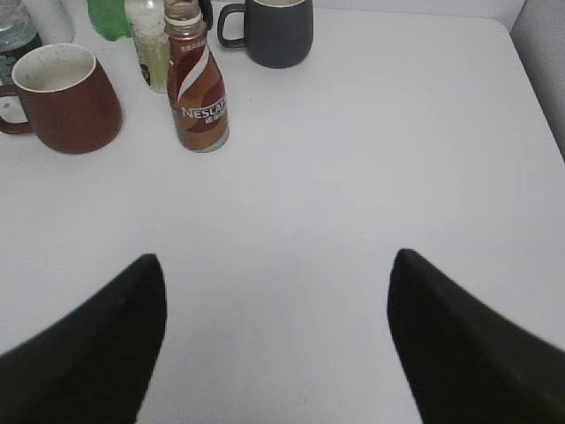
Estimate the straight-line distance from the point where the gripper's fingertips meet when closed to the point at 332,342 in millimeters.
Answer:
238

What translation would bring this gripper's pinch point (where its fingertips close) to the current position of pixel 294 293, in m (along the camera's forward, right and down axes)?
(0.241, 0.010, 0.056)

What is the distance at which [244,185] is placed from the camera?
1.410ft

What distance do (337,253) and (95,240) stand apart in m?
0.22

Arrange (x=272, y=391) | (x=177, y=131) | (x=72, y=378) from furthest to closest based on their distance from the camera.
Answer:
(x=177, y=131) > (x=272, y=391) > (x=72, y=378)

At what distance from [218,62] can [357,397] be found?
419 mm

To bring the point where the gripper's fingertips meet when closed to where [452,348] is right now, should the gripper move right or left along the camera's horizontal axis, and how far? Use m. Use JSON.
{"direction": "right", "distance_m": 0.034}

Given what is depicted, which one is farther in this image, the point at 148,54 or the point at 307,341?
the point at 148,54

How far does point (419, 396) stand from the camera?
10.2 centimetres

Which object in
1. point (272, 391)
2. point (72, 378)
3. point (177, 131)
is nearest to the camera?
point (72, 378)

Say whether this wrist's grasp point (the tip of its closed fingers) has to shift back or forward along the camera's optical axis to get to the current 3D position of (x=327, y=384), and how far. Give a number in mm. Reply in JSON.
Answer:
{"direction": "forward", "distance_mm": 200}

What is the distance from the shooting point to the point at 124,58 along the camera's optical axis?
21.85 inches

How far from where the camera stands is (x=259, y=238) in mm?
394

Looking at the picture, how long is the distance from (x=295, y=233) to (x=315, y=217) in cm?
2.7

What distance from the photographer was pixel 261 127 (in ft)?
1.58

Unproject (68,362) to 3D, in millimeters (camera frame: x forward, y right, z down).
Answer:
(71, -35, 27)

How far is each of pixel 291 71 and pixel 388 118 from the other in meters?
0.14

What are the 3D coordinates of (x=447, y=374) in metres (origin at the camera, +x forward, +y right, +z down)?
(0.087, 0.032, 0.036)

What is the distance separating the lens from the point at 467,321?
0.08 m

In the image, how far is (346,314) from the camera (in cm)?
35.3

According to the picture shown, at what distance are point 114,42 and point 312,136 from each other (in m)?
0.30

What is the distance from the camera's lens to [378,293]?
0.36 metres

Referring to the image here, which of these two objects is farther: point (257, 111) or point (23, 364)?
point (257, 111)

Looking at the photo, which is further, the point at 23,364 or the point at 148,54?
the point at 148,54

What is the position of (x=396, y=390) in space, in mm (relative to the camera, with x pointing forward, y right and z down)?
(320, 82, 143)

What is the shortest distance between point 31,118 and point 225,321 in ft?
0.89

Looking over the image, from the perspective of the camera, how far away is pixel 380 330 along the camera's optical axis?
0.34 m
